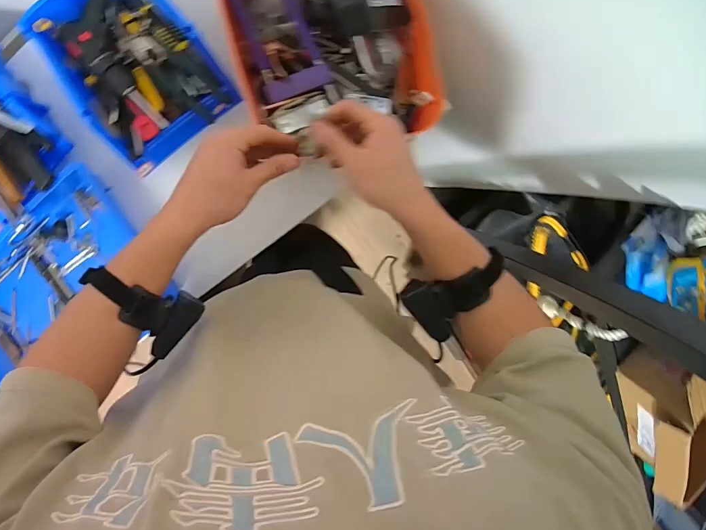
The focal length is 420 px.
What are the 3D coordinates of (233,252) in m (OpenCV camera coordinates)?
(-0.197, -0.020, 0.667)

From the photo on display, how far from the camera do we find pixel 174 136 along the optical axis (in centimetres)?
55.3

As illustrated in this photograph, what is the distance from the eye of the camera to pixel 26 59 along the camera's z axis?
0.487m

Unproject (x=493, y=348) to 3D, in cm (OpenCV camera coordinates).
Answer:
(14.8, 8.4, 40.7)

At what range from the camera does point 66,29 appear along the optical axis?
1.415ft

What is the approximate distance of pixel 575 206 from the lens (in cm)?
80.2

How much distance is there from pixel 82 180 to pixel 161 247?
375mm

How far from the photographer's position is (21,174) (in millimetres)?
504

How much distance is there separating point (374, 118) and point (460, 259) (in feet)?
0.523

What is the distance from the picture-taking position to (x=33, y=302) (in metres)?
0.591

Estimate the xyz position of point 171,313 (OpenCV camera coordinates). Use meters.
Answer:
(-0.171, 0.047, 0.368)

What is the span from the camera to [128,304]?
32.2 centimetres

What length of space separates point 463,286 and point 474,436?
18.4 centimetres

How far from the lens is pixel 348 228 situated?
1.499 meters

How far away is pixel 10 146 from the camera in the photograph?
50.5 centimetres

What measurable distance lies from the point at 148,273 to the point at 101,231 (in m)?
0.364
